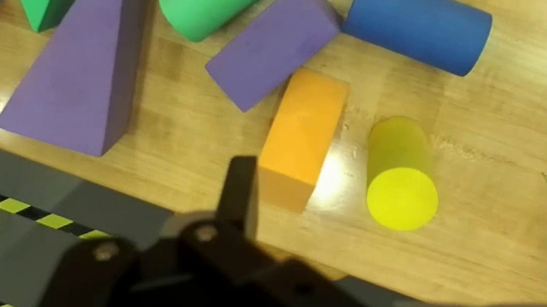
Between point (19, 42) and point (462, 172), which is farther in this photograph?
point (19, 42)

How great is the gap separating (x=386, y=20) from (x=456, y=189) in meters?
0.134

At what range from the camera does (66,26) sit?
32.7 cm

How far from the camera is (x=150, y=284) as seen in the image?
0.111m

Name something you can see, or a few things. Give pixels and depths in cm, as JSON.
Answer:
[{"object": "purple block", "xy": [274, 43], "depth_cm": 30.7}, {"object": "blue cylinder", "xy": [417, 21], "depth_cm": 27.9}, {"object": "yellow cylindrical block", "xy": [401, 197], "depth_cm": 27.8}, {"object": "orange block", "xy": [304, 131], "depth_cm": 32.1}]

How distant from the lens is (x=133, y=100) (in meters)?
0.381

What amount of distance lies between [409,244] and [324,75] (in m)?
0.133

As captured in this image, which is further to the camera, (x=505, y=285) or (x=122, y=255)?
(x=505, y=285)

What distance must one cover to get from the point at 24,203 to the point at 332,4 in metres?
1.551

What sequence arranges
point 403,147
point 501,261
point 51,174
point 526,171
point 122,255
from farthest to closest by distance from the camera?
point 51,174 > point 501,261 > point 526,171 > point 403,147 > point 122,255

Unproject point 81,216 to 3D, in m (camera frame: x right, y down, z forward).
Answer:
(-0.556, 0.181, 1.647)

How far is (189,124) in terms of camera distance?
0.378 meters

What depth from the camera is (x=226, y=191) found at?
0.135 m

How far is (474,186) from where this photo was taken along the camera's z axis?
35.3 centimetres

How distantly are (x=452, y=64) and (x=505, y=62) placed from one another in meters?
0.057

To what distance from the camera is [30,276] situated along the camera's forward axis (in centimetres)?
177.0

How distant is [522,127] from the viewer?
332mm

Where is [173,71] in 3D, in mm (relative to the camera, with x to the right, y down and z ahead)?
(-66, -55, 367)
